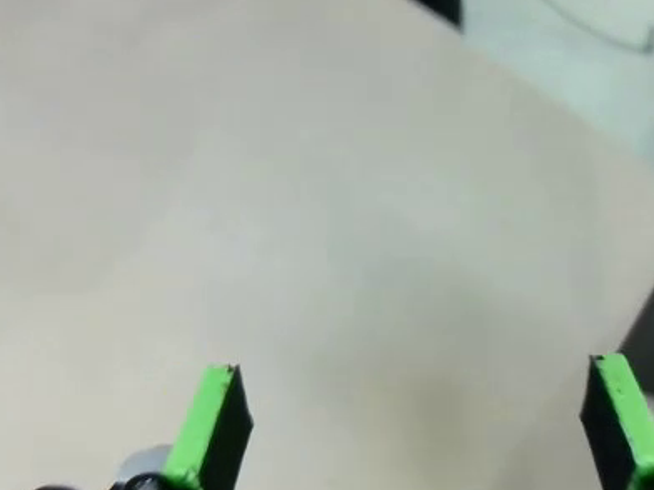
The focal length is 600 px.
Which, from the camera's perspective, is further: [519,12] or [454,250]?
[519,12]

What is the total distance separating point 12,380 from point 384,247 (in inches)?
11.71

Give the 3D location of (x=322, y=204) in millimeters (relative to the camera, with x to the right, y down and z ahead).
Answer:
(-3, -27, 405)

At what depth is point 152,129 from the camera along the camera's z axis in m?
0.415

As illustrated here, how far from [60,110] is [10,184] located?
0.068m

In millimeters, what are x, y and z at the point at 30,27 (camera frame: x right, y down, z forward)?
(-242, -171, 427)

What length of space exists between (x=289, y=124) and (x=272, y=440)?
21.6 centimetres

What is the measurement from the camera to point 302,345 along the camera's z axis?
1.314 ft

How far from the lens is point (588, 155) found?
39.6cm

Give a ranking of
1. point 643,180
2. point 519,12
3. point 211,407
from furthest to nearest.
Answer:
point 519,12
point 643,180
point 211,407

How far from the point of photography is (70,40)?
423mm

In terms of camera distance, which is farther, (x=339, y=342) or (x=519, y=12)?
(x=519, y=12)

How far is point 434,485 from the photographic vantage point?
389mm

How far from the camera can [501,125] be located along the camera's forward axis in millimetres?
400

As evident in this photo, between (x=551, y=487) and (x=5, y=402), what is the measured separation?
408 mm

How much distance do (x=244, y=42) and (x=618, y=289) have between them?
0.317m

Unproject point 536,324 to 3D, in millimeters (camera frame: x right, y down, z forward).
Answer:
(141, 55, 391)

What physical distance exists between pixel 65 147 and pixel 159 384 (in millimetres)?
185

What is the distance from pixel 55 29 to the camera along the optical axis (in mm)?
425

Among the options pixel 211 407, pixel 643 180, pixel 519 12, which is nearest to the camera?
pixel 211 407

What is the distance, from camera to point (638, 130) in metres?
1.300

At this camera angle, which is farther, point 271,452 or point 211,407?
point 271,452

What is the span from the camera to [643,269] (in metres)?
0.389
